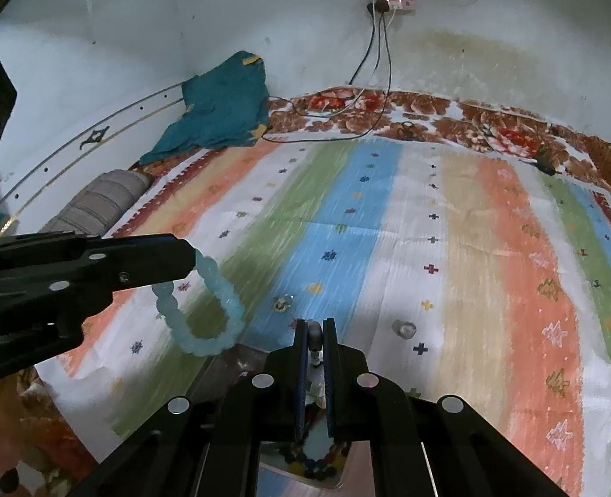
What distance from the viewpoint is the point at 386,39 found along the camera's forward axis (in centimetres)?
72.9

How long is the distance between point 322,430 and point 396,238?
282mm

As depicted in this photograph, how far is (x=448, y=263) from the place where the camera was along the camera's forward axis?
0.332 m

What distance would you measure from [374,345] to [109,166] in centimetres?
107.2

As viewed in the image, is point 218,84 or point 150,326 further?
point 218,84

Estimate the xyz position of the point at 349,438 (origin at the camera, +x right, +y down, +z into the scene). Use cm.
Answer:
(1.2, 5.4, 6.3)

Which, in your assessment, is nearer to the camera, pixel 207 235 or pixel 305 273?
pixel 305 273

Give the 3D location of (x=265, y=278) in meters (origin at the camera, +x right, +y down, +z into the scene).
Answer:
(-0.054, 0.040, 0.368)

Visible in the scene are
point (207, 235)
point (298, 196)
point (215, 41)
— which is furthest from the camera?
point (215, 41)

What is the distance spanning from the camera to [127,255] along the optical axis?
8.9 cm

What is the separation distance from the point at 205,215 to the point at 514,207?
1.999 feet

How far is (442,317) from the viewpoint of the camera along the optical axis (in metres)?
0.277

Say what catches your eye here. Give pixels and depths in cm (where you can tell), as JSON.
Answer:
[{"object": "dark bead bracelet", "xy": [320, 464]}, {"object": "grey striped bolster", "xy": [100, 201], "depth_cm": 58.0}, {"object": "striped bedspread", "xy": [408, 223], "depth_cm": 40.6}]

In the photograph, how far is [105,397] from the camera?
23.4cm

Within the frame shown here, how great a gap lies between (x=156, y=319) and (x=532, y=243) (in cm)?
59.1

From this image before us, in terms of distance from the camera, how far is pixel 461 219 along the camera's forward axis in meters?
0.398

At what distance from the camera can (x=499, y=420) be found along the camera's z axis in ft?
0.563

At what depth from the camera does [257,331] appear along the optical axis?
11.95 inches
